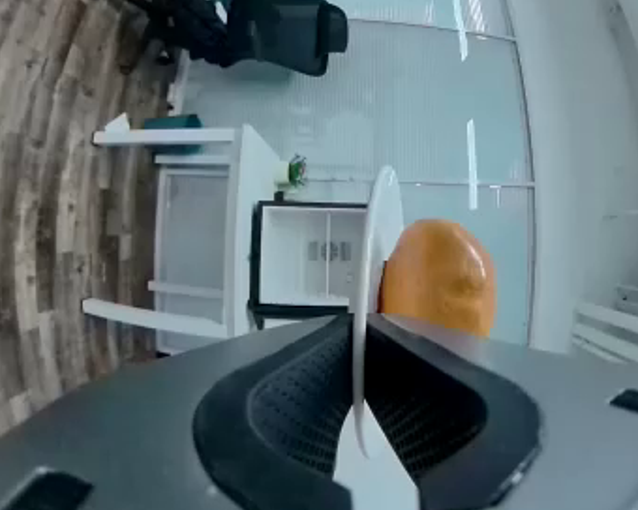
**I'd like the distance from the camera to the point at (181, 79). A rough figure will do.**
148 cm

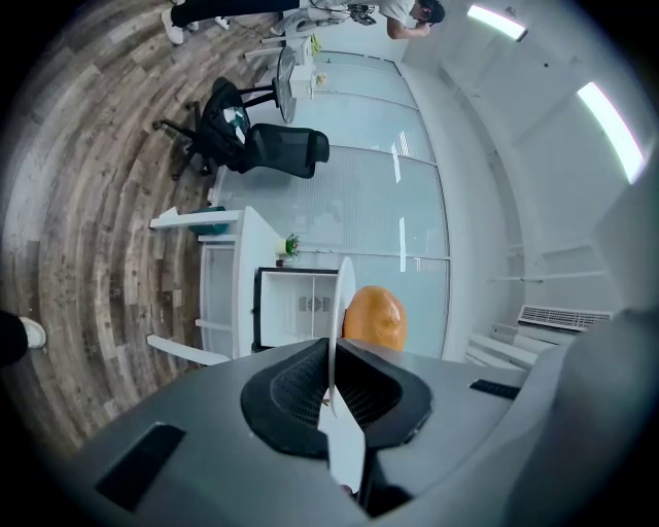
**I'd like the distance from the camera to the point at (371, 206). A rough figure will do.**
129 cm

